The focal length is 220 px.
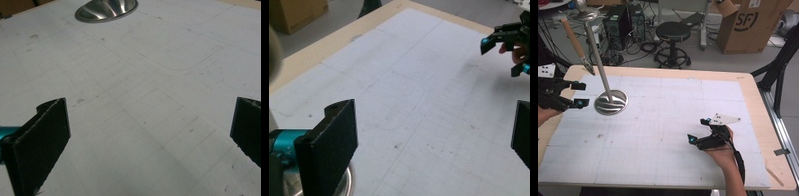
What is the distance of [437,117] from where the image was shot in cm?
39.7

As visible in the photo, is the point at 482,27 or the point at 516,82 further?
the point at 482,27

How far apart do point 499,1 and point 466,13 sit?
0.779m

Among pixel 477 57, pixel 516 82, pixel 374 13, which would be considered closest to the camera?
pixel 516 82

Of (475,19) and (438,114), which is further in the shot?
(475,19)

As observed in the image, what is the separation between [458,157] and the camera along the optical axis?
13.41 inches

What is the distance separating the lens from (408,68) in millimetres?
499

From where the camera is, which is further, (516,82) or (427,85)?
(516,82)

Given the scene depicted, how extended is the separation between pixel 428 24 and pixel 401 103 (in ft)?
1.166

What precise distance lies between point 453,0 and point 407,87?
258.3cm

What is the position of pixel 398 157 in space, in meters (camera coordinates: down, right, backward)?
(0.091, -0.001, -0.331)

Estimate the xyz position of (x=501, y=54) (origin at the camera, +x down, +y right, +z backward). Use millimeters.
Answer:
(-118, 281, -587)

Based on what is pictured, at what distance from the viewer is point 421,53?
0.546 m

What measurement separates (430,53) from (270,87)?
1.165 ft

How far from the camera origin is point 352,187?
293 mm

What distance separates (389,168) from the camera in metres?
0.318

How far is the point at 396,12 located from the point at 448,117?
19.02 inches

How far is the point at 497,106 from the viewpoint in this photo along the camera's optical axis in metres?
0.435

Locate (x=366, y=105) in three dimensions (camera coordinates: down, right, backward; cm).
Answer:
(1.4, -6.0, -40.3)

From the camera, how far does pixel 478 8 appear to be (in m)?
2.575

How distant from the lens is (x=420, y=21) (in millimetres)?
678

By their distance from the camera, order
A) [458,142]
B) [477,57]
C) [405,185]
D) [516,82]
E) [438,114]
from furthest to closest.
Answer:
1. [477,57]
2. [516,82]
3. [438,114]
4. [458,142]
5. [405,185]

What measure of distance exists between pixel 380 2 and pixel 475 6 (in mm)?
1547
